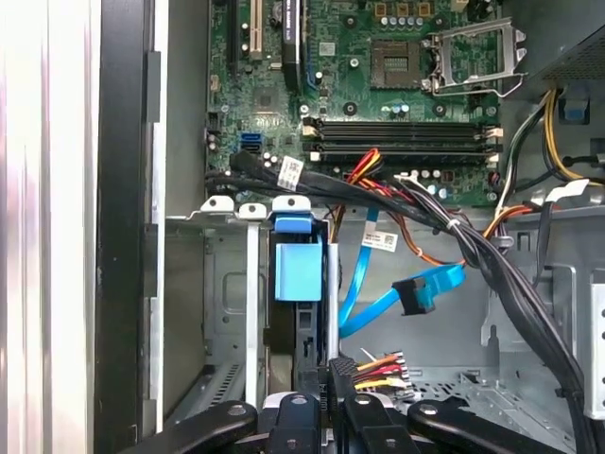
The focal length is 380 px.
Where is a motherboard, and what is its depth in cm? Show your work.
Pixel: (378, 85)
Endpoints: (209, 103), (498, 103)
Span in the image = 498 - 209 = 289 px
True span ~ 24.2 cm
Distance = focal length * true span / span in the image = 380 * 24.2 / 289 = 31.8 cm
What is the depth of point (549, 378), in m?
0.252
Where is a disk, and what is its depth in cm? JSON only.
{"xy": [298, 270], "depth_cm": 17.2}
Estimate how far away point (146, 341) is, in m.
0.160
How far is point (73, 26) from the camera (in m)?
0.336
